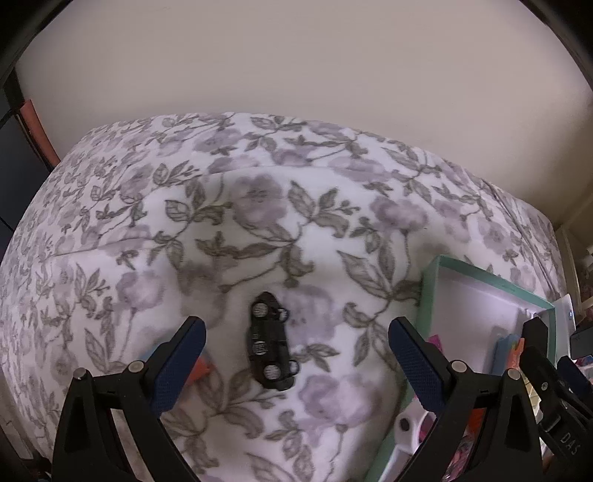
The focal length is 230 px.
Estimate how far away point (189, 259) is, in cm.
20.3
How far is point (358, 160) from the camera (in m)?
0.269
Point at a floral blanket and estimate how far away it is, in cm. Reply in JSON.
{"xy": [259, 208], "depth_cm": 22.9}
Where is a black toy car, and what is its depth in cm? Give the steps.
Pixel: (270, 351)
Edges: (247, 346), (287, 338)
Size in pixels = sqrt((287 - 247)**2 + (346 - 338)**2) = 41 px
Actual size ~ 2.8 cm
Depth = focal length * actual size / size in pixels = 230 * 2.8 / 41 = 15.7 cm
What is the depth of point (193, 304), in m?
0.184
